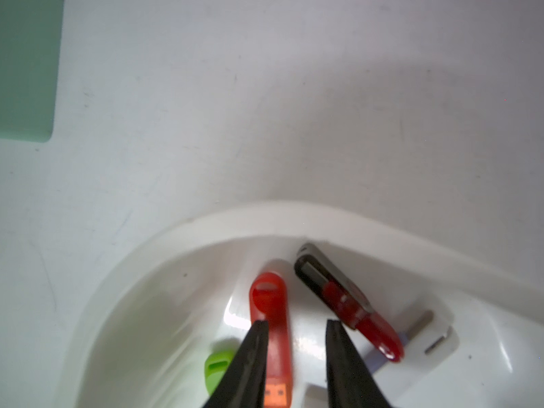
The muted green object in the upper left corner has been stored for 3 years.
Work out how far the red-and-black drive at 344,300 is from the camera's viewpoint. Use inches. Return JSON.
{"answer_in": 3.7}
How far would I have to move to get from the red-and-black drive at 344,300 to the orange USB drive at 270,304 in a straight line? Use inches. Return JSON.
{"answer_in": 1.3}
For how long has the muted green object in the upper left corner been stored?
It has been stored for 3 years.
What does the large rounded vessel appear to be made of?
It appears to be made of smooth, glossy plastic or ceramic.
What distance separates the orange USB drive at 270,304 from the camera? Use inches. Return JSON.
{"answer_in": 4.1}
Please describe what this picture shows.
The picture shows a white container holding several small colourful objects on a pale surface, with two dark gripper fingers at the lower edge and part of a muted green object in the upper left corner.
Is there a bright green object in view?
Yes, a bright green object is in view.
